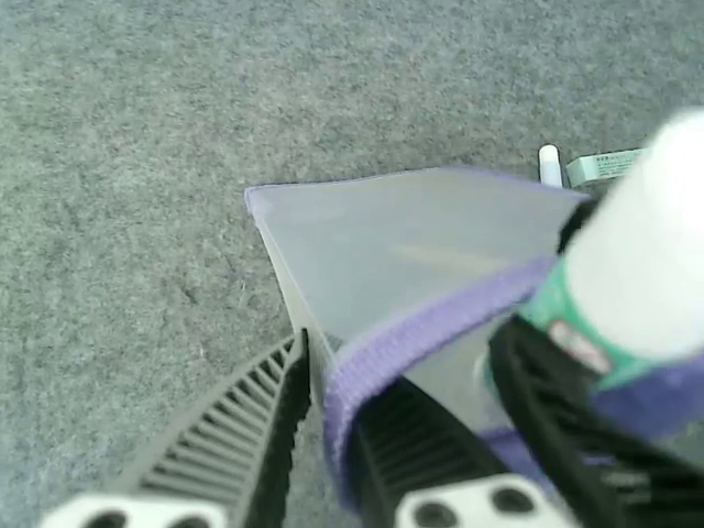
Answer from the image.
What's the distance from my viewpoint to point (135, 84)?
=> About 29.6 centimetres.
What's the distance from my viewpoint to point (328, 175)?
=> About 30.0 centimetres.
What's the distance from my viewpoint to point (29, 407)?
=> About 24.5 centimetres.
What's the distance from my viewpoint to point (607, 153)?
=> About 33.3 centimetres.
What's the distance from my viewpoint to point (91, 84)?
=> About 29.2 centimetres.
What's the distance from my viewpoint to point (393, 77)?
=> About 32.3 centimetres.
